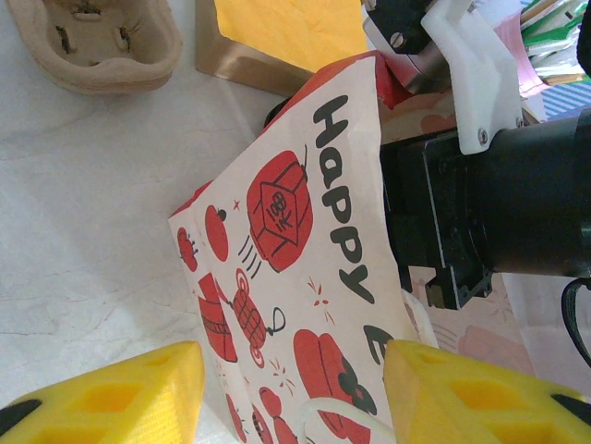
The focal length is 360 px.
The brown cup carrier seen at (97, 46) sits 307 mm from the gripper's fingertips.
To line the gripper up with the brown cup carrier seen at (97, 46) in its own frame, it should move 156 mm left and 73 mm up.
